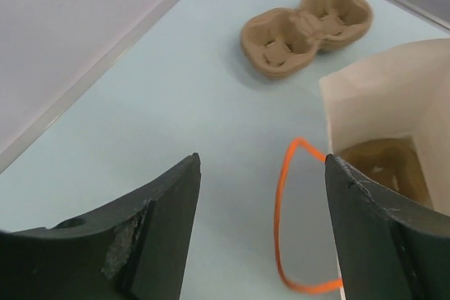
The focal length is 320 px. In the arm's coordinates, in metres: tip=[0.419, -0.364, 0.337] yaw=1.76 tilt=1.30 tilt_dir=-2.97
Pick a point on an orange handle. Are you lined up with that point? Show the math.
Orange handle: at (332, 285)
Going straight down, the gripper lands at: (254, 233)
Error right in the image ≈ 0.102 m
Error up in the image ≈ -0.065 m
Image right, in the arm's axes = (cos(yaw), sin(yaw)) = (cos(1.76), sin(1.76)) = (-0.188, 0.982)
Image up, in the arm's axes = (-sin(yaw), cos(yaw)) = (-0.982, -0.188)
Move = error right × image right + error up × image up = 0.102 × (-0.188, 0.982) + (-0.065) × (-0.982, -0.188) = (0.045, 0.112) m
Target = tip + move = (0.419, -0.364) + (0.045, 0.112) = (0.464, -0.252) m
Length of the move = √(0.045² + 0.112²) = 0.121 m
Lined up (within 0.02 m)? 0.121 ≥ 0.02, so no
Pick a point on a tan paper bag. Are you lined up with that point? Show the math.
Tan paper bag: at (423, 92)
Going straight down, the gripper lands at: (254, 233)
Error right in the image ≈ 0.141 m
Error up in the image ≈ 0.091 m
Image right, in the arm's axes = (cos(yaw), sin(yaw)) = (cos(1.76), sin(1.76)) = (-0.188, 0.982)
Image up, in the arm's axes = (-sin(yaw), cos(yaw)) = (-0.982, -0.188)
Move = error right × image right + error up × image up = 0.141 × (-0.188, 0.982) + 0.091 × (-0.982, -0.188) = (-0.116, 0.121) m
Target = tip + move = (0.419, -0.364) + (-0.116, 0.121) = (0.303, -0.243) m
Length of the move = √((-0.116)² + 0.121²) = 0.168 m
Lined up (within 0.02 m)? 0.168 ≥ 0.02, so no
